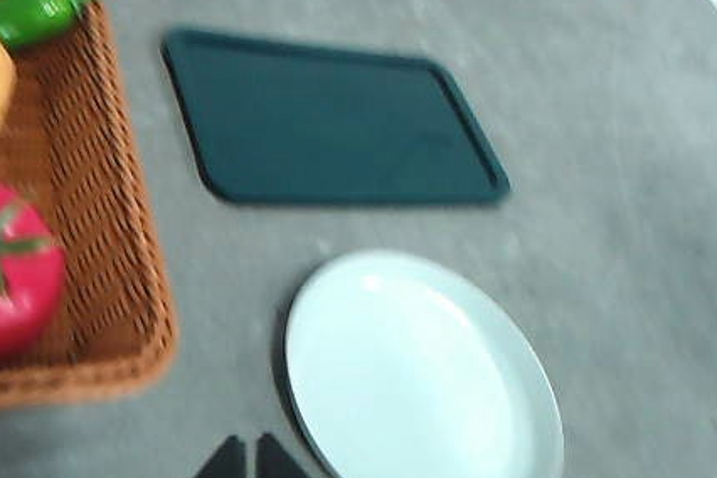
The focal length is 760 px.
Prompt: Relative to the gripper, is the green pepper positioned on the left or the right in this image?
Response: left

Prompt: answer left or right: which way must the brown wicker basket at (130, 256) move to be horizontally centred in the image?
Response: right

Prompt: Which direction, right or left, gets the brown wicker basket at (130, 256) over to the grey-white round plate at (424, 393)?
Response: right

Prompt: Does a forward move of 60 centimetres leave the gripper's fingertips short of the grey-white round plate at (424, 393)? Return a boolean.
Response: false

